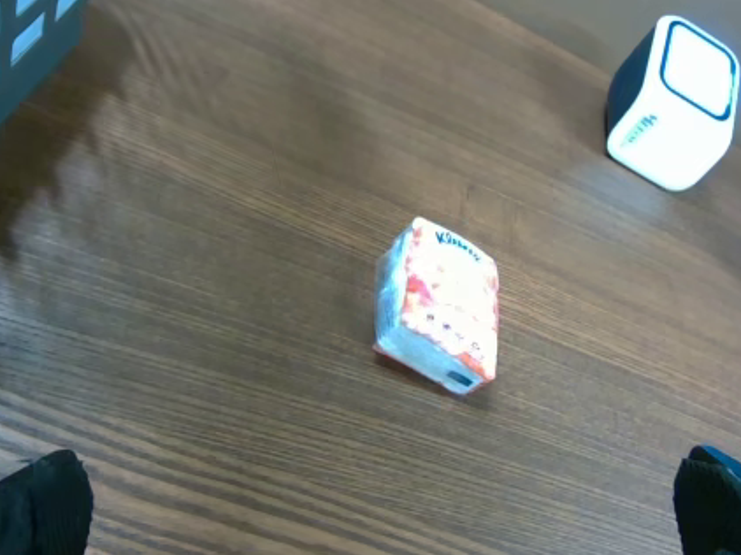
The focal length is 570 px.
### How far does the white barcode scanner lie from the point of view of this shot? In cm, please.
45.2 cm

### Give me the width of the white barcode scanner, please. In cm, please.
11.6 cm

